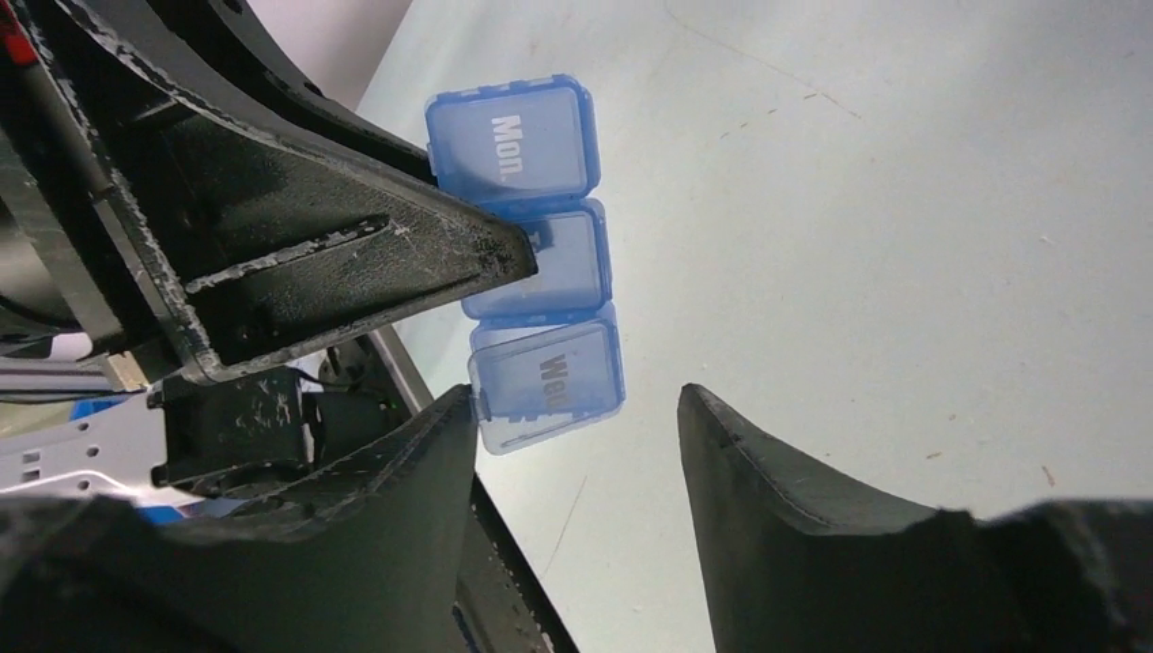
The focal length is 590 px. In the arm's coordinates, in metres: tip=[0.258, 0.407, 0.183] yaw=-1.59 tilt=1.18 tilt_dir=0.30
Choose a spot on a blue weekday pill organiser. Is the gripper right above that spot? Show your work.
Blue weekday pill organiser: pixel (514, 157)
Where the gripper would land: (579, 396)
Error right in the picture ≈ 0.000 m
Error up in the picture ≈ 0.055 m
Picture right, in the arm's axes = (cos(yaw), sin(yaw)) = (cos(-1.59), sin(-1.59)) = (-0.019, -1.000)
Picture up, in the arm's axes = (-sin(yaw), cos(yaw)) = (1.000, -0.019)
Move = error right × picture right + error up × picture up = 0.000 × (-0.019, -1.000) + 0.055 × (1.000, -0.019) = (0.055, -0.001) m
Target = tip + move = (0.258, 0.407) + (0.055, -0.001) = (0.313, 0.406) m
Distance to move = √(0.055² + (-0.001)²) = 0.055 m
Lined up (within 0.02 m)? 0.055 ≥ 0.02, so no
